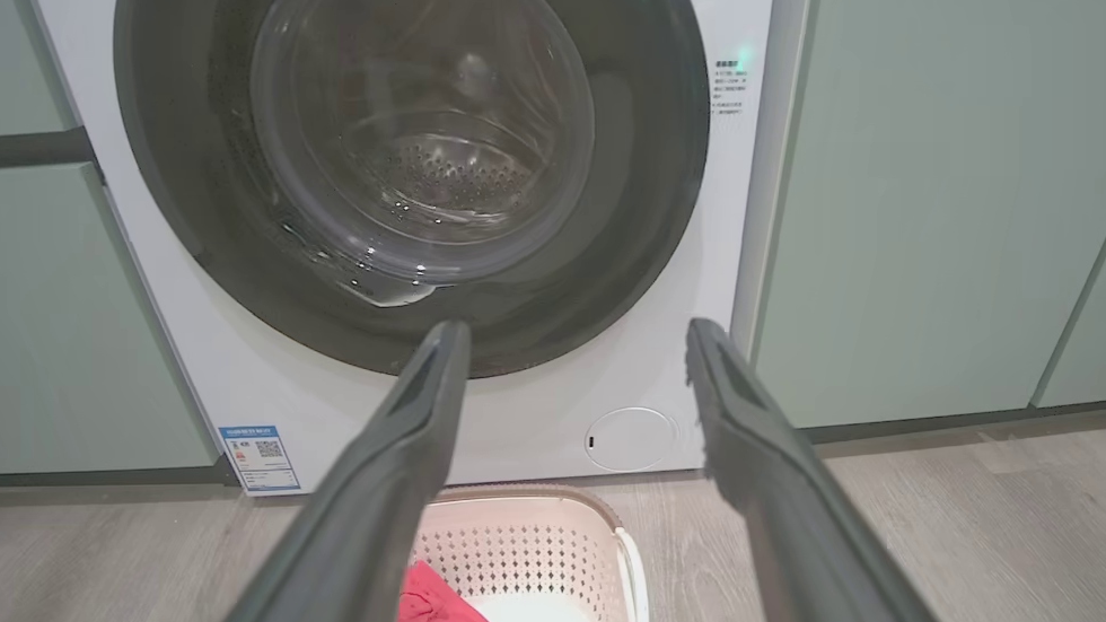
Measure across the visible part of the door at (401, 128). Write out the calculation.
Real span ≈ 47.6 cm
Opposite edges: (126, 128), (708, 128)
Span in pixels = 708 − 126 = 582 px
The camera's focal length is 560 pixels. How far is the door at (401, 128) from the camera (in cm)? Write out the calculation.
Depth = focal length × real span ÷ span in pixels = 560 × 47.6 ÷ 582 = 45.8 cm
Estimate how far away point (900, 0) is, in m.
0.477
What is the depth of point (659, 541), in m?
0.669
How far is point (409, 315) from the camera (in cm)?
55.2
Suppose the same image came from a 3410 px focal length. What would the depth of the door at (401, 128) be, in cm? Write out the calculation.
Depth = focal length × real span ÷ span in pixels = 3410 × 47.6 ÷ 582 = 278.9 cm
